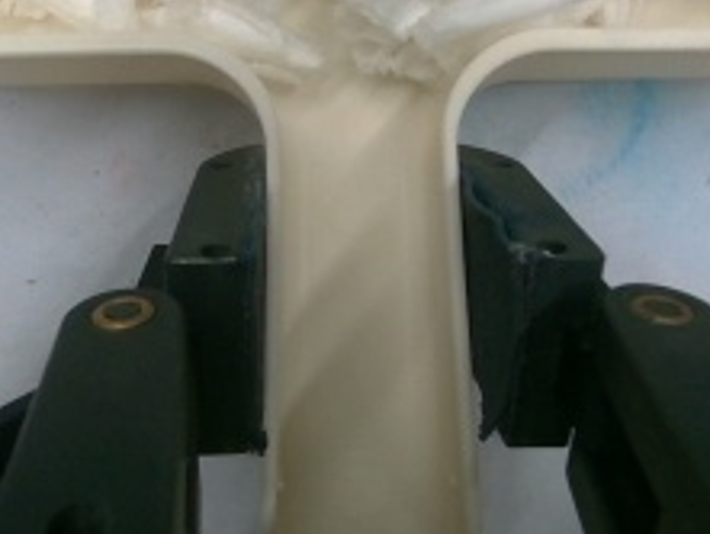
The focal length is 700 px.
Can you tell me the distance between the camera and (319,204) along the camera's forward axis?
0.325 feet

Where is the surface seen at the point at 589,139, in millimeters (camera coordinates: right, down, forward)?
(38, -21, 114)

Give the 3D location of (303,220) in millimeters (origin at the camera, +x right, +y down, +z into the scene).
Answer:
(-7, -7, 99)

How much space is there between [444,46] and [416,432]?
5.3cm

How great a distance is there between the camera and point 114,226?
0.361 ft

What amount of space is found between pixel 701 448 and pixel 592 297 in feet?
0.069

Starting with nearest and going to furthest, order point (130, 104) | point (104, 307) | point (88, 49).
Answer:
point (104, 307), point (88, 49), point (130, 104)

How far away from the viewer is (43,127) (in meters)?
0.111

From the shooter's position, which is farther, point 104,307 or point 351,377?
point 351,377

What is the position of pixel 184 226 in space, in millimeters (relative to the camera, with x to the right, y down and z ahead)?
(-18, -4, 72)

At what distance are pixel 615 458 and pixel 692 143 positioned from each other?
0.069m

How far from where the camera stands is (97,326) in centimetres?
6.0

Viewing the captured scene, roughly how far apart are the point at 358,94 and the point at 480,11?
0.020 metres

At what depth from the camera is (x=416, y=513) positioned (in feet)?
0.298

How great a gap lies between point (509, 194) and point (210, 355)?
3.9 cm

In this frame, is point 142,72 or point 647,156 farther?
point 647,156

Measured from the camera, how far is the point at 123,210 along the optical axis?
0.362 ft

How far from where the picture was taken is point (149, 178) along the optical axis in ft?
0.364

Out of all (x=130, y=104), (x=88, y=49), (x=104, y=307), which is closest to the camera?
(x=104, y=307)

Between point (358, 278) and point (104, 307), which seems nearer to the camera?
point (104, 307)

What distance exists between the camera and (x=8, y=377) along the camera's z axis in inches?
4.21

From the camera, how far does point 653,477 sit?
0.057 m

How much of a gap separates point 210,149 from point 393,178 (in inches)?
1.26
